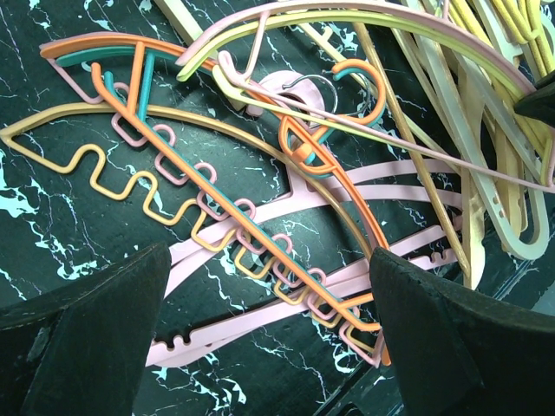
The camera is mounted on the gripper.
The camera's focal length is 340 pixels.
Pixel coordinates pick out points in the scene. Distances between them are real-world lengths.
Pixel column 400, row 354 and pixel column 382, row 83: distance?
Answer:
256 mm
depth from camera for pixel column 382, row 83
Answer:
304 mm
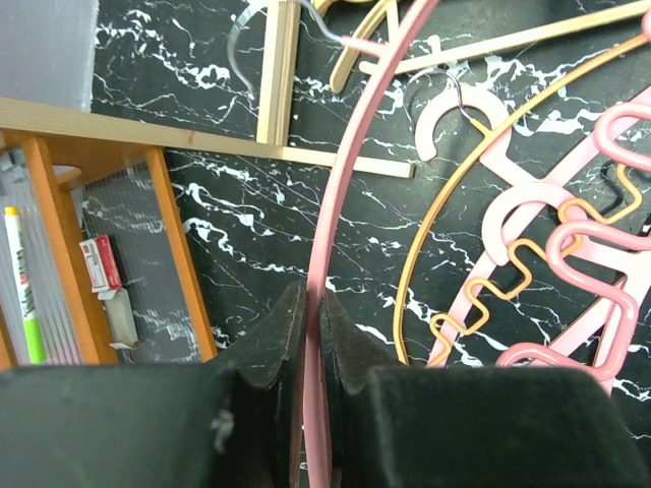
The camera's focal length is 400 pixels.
Pixel column 400, row 156 and pixel column 203, row 171: distance?
Answer:
222 mm
depth from camera for pixel column 203, row 171
Answer:
452 mm
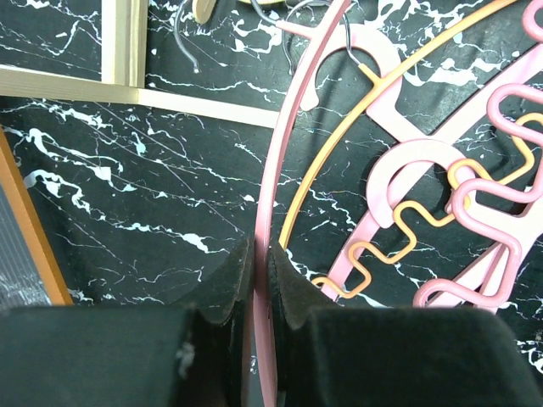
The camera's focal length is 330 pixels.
Pixel column 236, row 220 and pixel column 394, row 228: distance?
Answer:
136 mm
depth from camera for pixel column 152, row 74
Answer:
282 mm
